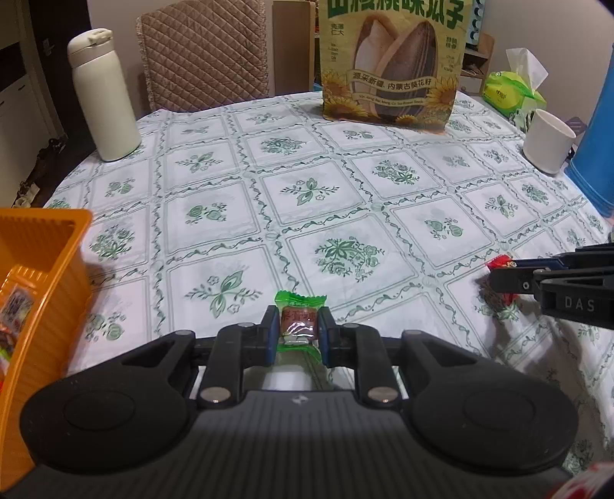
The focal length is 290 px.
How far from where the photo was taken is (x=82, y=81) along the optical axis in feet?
0.75

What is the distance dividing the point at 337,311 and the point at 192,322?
0.327 feet

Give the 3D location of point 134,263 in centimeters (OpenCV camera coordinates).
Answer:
(-14.0, 1.7, 21.4)

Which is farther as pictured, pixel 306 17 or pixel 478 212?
pixel 306 17

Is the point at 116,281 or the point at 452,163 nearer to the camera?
the point at 116,281

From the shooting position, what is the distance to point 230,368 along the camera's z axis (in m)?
0.07

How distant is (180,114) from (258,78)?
23.48 inches

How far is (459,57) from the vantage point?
0.27 metres

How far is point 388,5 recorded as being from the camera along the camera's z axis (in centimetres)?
23.1

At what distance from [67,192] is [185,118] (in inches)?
8.26

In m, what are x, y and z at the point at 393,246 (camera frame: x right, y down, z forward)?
(0.077, 0.003, 0.226)

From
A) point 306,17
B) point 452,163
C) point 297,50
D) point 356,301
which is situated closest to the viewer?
point 356,301

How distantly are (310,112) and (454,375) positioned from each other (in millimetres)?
397

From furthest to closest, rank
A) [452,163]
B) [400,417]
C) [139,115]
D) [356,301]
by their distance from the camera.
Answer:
[139,115]
[452,163]
[356,301]
[400,417]

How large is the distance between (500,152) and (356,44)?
27.0cm

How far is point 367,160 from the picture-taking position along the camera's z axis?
30.5 cm

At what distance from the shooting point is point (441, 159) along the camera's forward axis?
12.46 inches

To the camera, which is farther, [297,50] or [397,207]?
[297,50]

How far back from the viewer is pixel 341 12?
247 millimetres

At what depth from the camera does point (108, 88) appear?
256 mm

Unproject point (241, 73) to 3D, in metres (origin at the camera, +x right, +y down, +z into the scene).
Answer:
(-0.201, -0.583, 0.849)

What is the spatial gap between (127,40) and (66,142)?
6.598ft

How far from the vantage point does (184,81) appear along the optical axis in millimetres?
797
